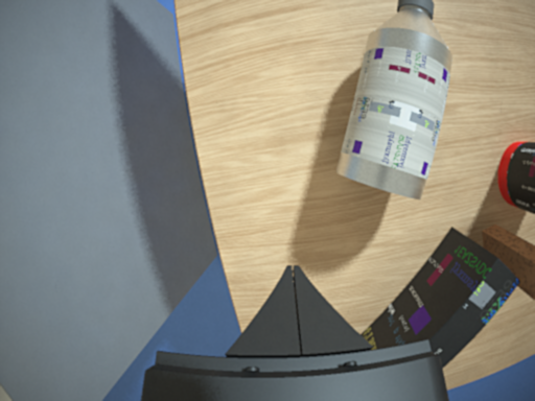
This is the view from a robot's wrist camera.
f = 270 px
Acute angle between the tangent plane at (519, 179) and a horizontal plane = 90 degrees
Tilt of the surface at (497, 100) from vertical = 90 degrees
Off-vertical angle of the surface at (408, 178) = 75 degrees
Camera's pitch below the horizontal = 75 degrees
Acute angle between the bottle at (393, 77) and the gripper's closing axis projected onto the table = 76 degrees
